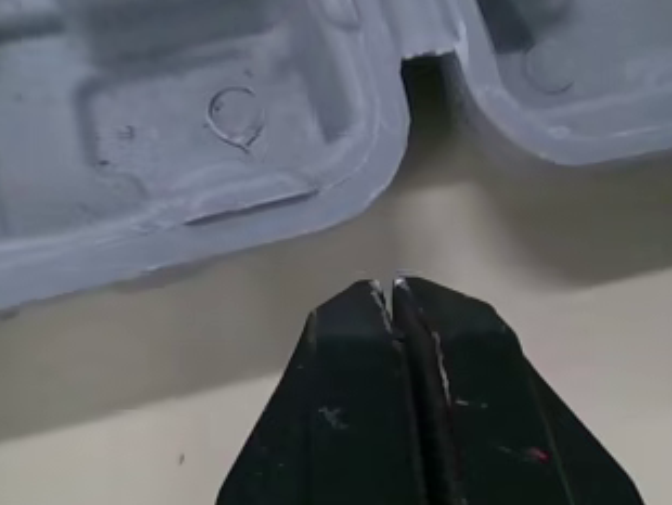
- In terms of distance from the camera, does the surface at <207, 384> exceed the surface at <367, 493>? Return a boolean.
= true
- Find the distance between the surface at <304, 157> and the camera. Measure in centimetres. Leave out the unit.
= 11.9
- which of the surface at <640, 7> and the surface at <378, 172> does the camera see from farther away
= surface at <640, 7>
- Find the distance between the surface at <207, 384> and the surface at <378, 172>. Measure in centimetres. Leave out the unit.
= 4.0
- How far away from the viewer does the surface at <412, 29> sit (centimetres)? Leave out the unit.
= 11.3
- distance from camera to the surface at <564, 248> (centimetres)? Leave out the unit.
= 13.1
